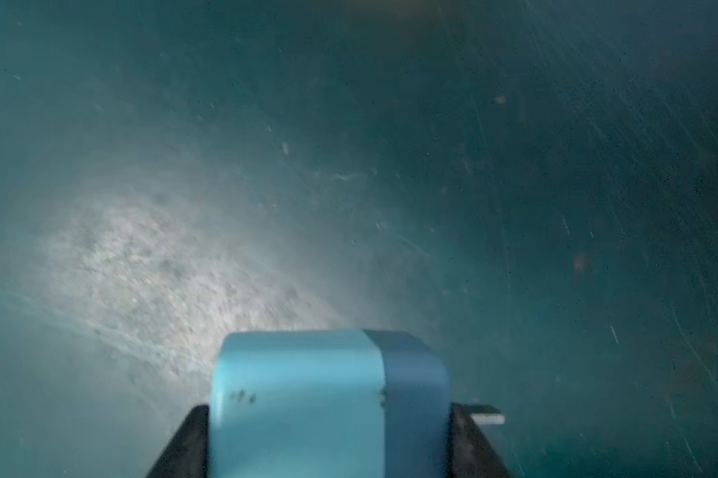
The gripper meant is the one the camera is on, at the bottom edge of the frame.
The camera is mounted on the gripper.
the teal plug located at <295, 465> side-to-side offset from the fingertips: Left by 8 millimetres.
